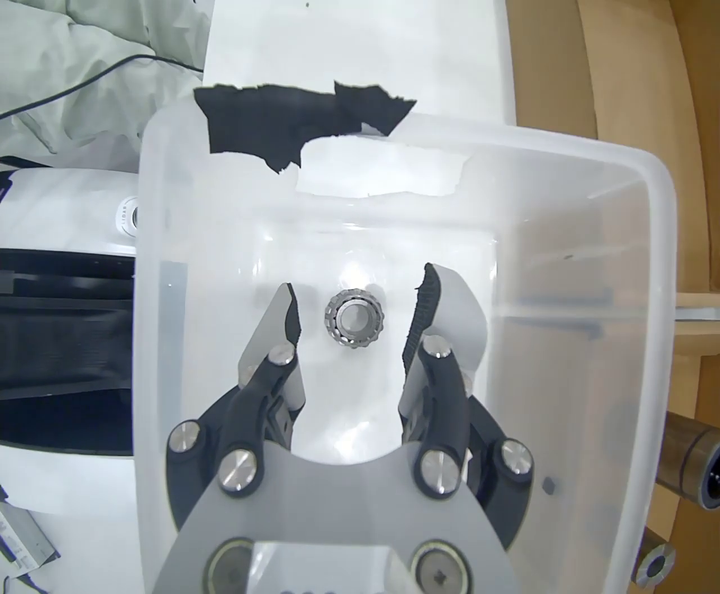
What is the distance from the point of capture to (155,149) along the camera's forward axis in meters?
0.080

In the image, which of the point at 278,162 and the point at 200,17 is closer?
the point at 278,162

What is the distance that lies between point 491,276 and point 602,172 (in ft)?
0.310

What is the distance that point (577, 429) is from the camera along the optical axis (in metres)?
0.125

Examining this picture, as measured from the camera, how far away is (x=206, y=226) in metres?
0.173

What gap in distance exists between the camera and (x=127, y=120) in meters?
0.338

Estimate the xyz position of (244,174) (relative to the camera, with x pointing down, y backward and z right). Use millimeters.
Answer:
(-52, -124, -50)

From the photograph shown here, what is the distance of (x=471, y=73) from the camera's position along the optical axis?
190 millimetres

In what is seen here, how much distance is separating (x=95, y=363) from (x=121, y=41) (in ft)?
1.600

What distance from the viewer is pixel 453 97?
189mm

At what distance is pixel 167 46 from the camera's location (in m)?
0.349

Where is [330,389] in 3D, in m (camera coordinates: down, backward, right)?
(0.069, -0.179, -0.015)

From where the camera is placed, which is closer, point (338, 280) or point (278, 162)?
point (278, 162)

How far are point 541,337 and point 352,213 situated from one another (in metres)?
0.139

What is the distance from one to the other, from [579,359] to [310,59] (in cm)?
24.7

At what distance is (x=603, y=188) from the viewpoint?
0.112 meters

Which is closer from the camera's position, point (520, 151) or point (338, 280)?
point (520, 151)
